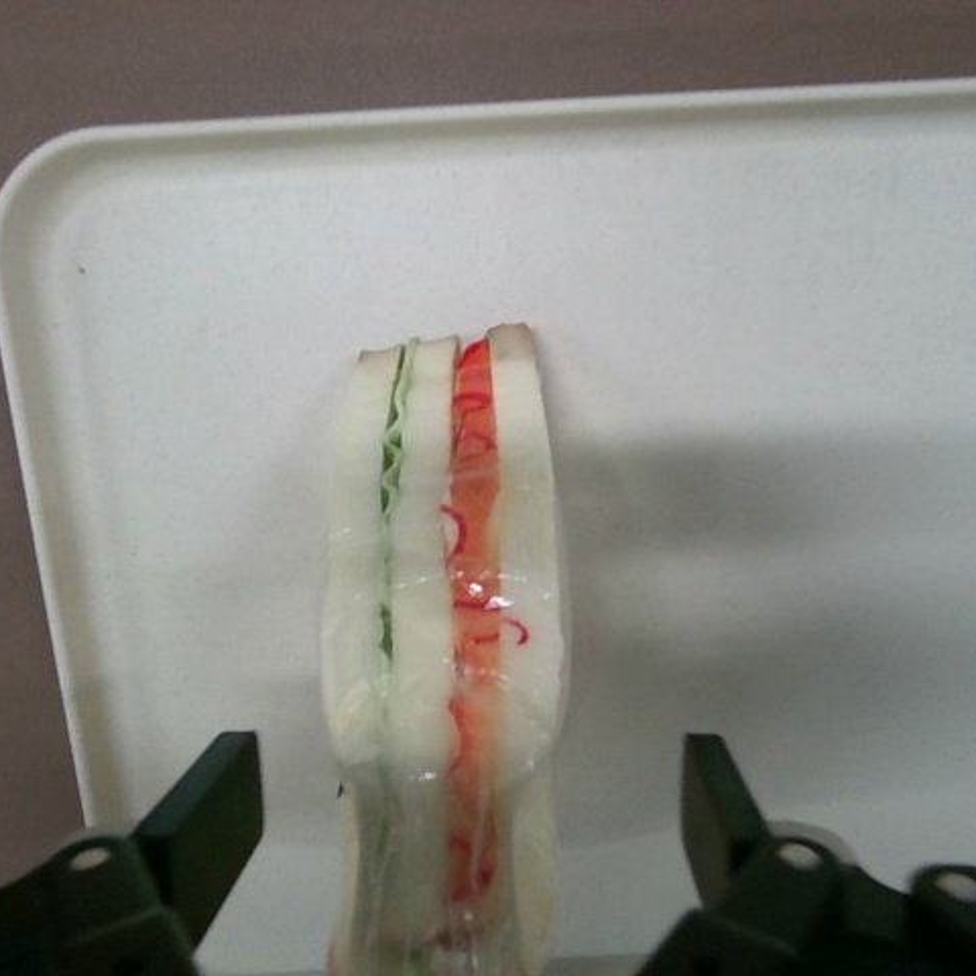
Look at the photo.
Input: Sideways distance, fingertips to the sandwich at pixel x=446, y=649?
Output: 0.005 m to the left
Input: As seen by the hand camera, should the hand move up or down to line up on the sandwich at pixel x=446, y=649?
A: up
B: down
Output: A
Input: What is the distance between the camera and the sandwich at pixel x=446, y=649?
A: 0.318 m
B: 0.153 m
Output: B
